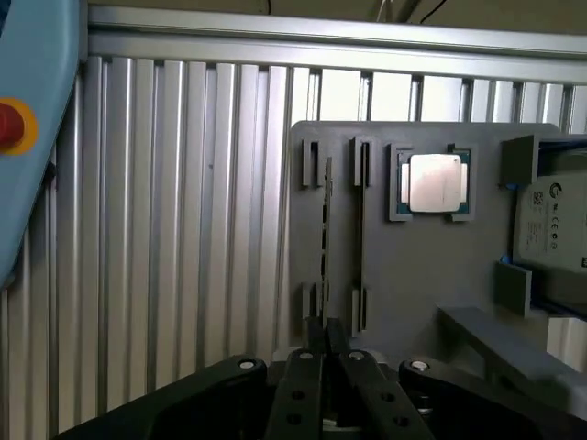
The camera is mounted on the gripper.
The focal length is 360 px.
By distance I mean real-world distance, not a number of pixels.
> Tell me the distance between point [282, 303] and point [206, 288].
6.1 cm
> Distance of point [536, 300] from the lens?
25.2 cm
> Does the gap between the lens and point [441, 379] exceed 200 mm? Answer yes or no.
No
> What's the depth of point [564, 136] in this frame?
23.5 cm
